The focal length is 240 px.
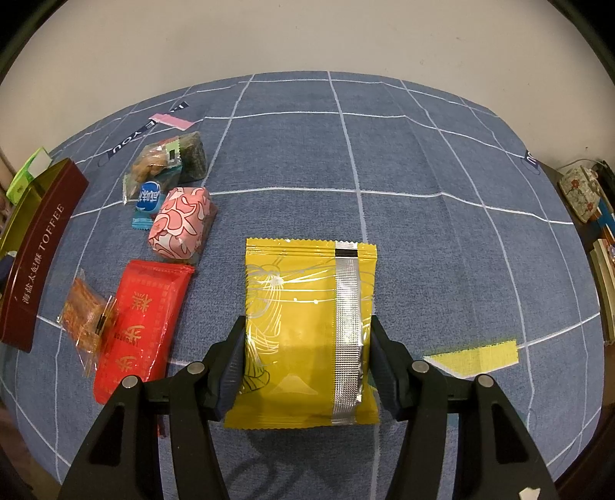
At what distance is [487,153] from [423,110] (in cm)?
10.3

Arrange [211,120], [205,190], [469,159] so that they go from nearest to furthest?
[205,190] → [469,159] → [211,120]

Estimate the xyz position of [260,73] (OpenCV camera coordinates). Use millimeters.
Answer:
(-79, -321, 305)

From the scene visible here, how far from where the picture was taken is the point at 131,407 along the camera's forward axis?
0.158 feet

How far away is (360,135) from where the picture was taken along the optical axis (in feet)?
0.68

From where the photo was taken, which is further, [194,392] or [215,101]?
[215,101]

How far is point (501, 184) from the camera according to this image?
0.18 metres

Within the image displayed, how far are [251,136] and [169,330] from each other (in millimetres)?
188

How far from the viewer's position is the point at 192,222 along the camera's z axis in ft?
0.44

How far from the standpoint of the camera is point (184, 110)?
0.830 feet

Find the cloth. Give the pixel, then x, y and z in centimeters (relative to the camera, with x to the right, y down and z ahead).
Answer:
(423, 173), at (10.3, -7.8, 18.2)

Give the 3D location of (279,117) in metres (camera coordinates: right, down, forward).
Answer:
(-0.029, -0.157, 0.223)

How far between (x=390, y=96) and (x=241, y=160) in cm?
23.7

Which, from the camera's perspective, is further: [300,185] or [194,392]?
[300,185]

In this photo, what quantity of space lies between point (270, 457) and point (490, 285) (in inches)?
6.98

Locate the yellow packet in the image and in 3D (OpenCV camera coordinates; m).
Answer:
(307, 331), at (0.001, 0.031, 0.104)

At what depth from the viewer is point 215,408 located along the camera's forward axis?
0.203 ft

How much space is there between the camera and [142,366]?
9.8cm

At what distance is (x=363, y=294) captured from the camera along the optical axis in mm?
113

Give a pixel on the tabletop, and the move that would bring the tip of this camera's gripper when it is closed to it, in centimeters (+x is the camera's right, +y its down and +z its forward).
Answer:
(442, 239), offset (9.7, -5.3, 2.1)
